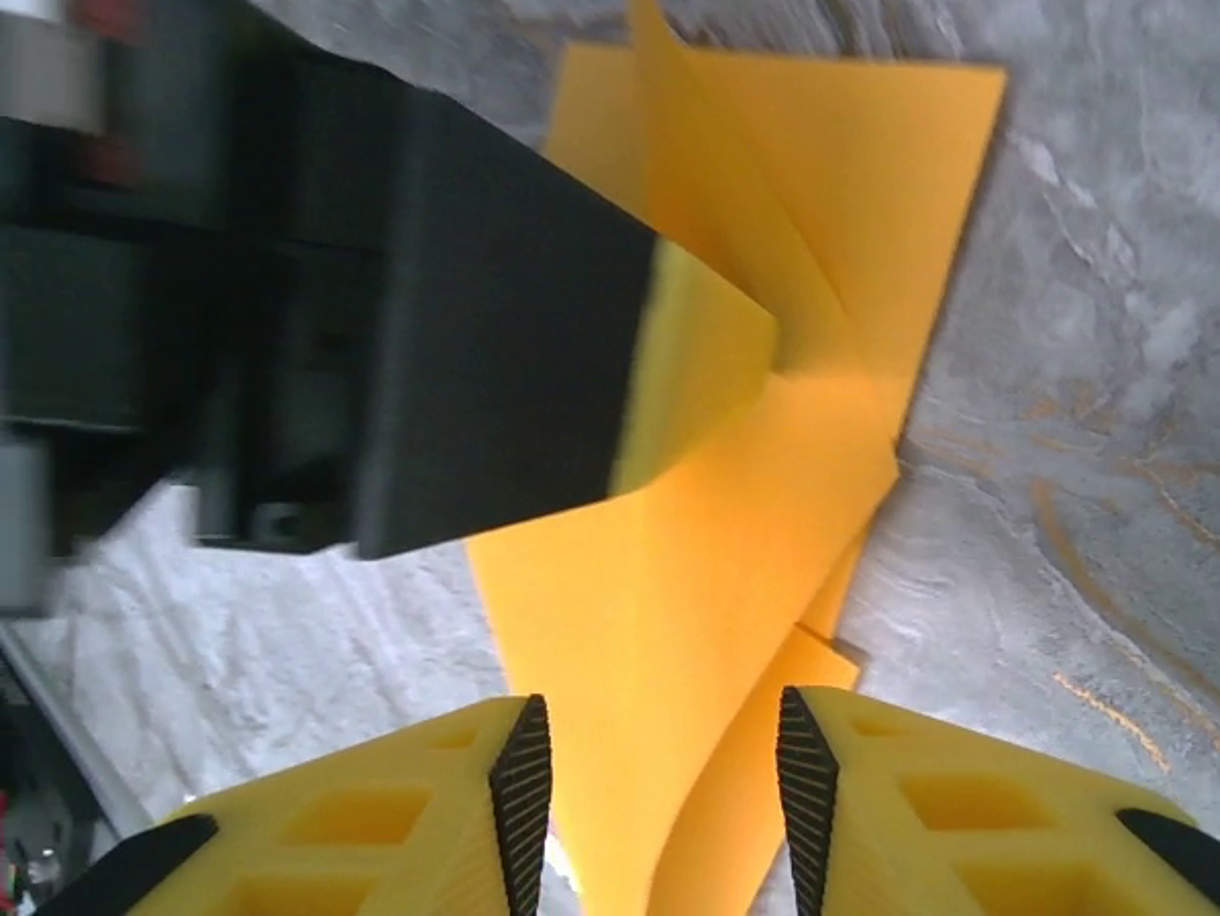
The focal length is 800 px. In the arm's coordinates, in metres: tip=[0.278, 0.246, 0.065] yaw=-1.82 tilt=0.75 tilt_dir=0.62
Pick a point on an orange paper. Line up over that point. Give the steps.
Orange paper: at (664, 608)
Going straight down, the gripper lands at: (849, 631)
Offset right in the picture ≈ -0.038 m
Offset up in the picture ≈ 0.001 m
Picture right, in the arm's axes = (cos(yaw), sin(yaw)) = (cos(-1.82), sin(-1.82)) = (-0.247, -0.969)
Picture up, in the arm's axes = (-sin(yaw), cos(yaw)) = (0.969, -0.247)
Move = offset right · picture right + offset up · picture up = -0.038 · (-0.247, -0.969) + 0.001 · (0.969, -0.247) = (0.010, 0.037) m
New position = tip + move = (0.278, 0.246) + (0.010, 0.037) = (0.288, 0.283) m
Length of the move = √(0.010² + 0.037²) = 0.038 m
Lined up before the move (within 0.02 m)? 0.038 ≥ 0.02, so no
